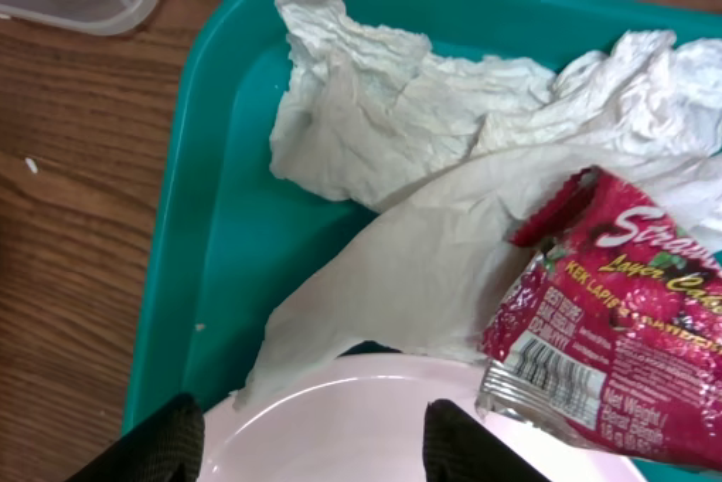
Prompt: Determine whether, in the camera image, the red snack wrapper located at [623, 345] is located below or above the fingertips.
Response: above

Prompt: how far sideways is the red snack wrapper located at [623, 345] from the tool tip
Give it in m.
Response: 0.090 meters right

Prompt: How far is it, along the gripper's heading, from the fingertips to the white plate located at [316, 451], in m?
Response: approx. 0.044 meters

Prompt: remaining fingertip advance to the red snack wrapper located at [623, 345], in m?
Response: approx. 0.037 meters

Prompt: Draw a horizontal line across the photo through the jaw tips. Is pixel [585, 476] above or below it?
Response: below

